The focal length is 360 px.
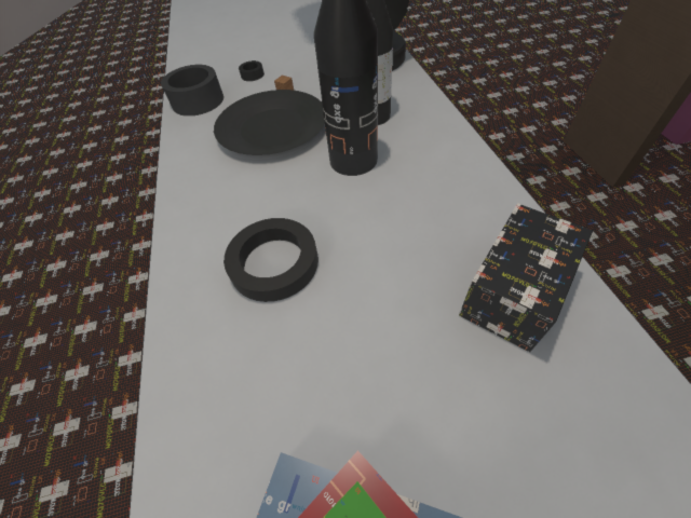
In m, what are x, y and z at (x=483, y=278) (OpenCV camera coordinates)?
(0.131, 0.019, 0.347)

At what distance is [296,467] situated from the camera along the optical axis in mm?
297

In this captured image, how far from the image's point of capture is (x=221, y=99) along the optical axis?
708 mm

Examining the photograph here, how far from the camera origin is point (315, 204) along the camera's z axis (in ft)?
1.71

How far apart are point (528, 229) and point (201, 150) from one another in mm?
522

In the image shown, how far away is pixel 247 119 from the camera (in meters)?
0.66

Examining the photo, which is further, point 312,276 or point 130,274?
point 130,274

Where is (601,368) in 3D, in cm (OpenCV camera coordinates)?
(25.2, 10.8, 35.7)

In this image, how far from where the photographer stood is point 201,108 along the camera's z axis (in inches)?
26.78

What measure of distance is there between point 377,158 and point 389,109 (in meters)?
0.12

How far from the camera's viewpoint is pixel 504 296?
0.33 m

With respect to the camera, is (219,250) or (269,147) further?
(269,147)

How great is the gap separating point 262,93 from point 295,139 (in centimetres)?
15.7

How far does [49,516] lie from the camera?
91.7cm

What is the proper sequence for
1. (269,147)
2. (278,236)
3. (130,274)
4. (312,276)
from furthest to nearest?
(130,274) → (269,147) → (278,236) → (312,276)

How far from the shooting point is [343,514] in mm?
260

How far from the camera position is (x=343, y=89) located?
1.459 ft

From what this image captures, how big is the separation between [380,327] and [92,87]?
2.74 meters

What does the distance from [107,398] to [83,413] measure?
69mm

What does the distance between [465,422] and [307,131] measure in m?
0.49

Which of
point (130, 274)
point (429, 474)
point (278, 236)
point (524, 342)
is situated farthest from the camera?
point (130, 274)

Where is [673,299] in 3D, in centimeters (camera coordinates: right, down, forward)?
(103.9, 12.8, 115.2)
